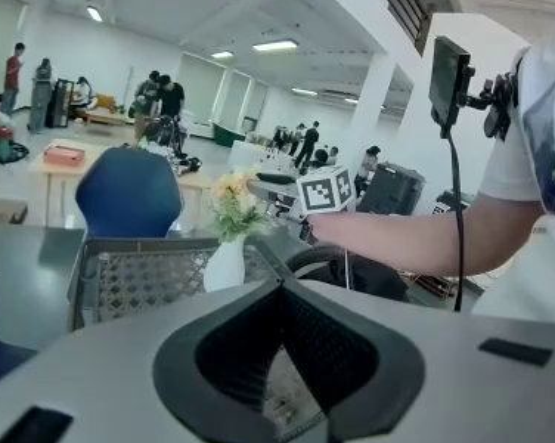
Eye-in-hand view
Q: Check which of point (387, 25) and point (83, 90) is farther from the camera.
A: Point (83, 90) is the more distant one.
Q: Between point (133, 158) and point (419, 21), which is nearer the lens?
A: Point (133, 158) is nearer the lens.
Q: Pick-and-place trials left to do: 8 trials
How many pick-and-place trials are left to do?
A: There are 8 trials left to do.
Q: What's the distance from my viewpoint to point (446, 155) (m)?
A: It's 2.55 metres away.
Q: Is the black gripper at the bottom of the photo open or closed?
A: It looks closed.
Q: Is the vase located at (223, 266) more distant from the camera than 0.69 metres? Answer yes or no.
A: no
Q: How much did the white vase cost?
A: The photo can't show what the vase cost.
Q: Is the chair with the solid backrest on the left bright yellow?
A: No, it's blue.
